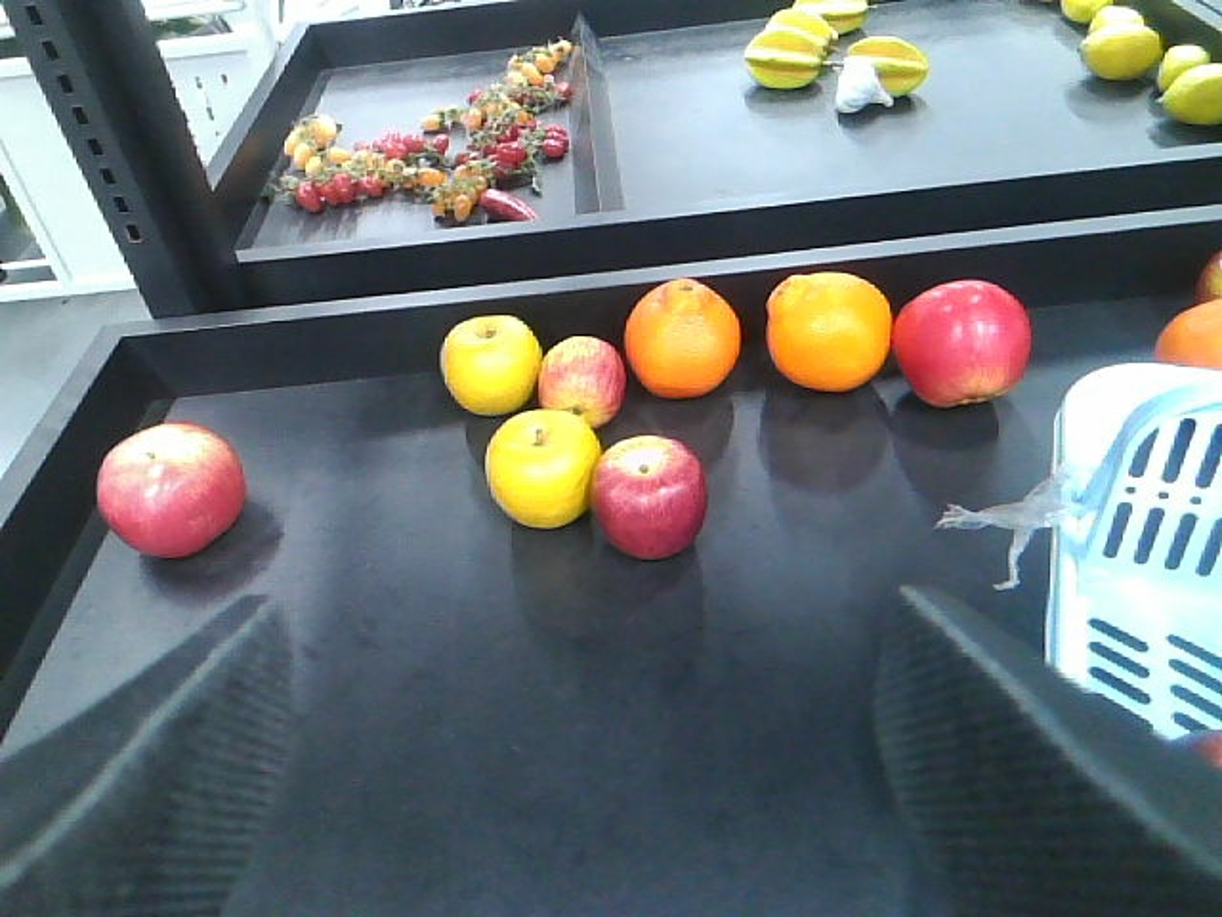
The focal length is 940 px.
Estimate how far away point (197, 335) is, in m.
0.784
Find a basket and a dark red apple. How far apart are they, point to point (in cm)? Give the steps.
Basket: at (1135, 597), depth ≈ 55.9 cm
Dark red apple: at (172, 482), depth ≈ 62.7 cm
Difference across the image ≈ 59.8 cm
Depth difference = 62.7 - 55.9 = 6.8 cm
Distance = √(difference across the image² + depth difference²) = √(59.8² + 6.8²) = 60.2 cm
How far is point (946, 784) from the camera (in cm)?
9.5
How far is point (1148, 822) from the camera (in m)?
0.069
